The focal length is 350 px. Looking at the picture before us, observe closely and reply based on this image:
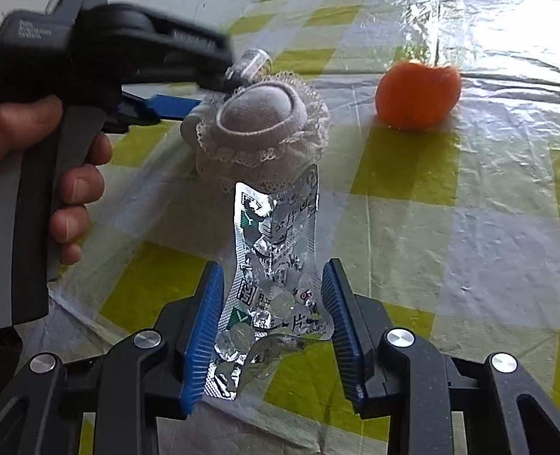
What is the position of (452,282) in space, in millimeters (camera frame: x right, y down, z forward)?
(74, 25, 138)

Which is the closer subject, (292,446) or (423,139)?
(292,446)

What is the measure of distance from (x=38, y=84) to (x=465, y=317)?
20.1 centimetres

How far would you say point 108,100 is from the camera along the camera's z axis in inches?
5.72

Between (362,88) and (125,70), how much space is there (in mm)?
166

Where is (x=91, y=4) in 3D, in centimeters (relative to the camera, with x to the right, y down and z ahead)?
(-8.6, -9.9, 12.0)

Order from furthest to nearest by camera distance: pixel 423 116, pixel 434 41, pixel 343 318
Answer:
1. pixel 434 41
2. pixel 423 116
3. pixel 343 318

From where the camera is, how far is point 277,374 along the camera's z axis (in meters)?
0.140

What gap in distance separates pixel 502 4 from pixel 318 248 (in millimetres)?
337

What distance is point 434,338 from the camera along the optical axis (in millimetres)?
128

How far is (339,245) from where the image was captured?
0.552 ft

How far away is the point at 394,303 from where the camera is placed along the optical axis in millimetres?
143

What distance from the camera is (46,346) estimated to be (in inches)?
7.17

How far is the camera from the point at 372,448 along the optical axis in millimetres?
110

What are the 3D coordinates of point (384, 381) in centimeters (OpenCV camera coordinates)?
(2.3, 3.5, 7.1)

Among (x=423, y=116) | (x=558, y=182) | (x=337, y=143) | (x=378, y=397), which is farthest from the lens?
(x=337, y=143)

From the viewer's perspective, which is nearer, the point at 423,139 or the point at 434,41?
the point at 423,139

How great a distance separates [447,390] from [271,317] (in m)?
0.073

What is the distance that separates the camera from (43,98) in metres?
0.117

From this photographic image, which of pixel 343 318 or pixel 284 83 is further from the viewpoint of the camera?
pixel 284 83

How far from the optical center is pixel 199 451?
0.126 meters

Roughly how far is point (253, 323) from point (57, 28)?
0.458 ft
